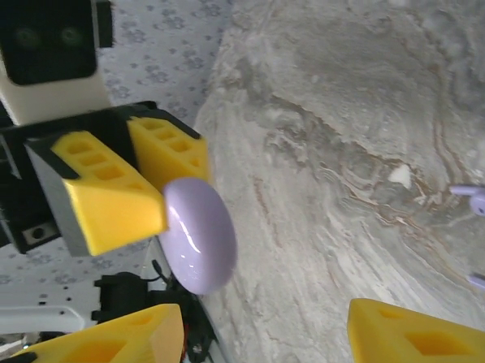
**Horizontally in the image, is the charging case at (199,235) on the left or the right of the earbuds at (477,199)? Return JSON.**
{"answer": "left"}

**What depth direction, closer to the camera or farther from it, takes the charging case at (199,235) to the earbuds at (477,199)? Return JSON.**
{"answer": "farther"}

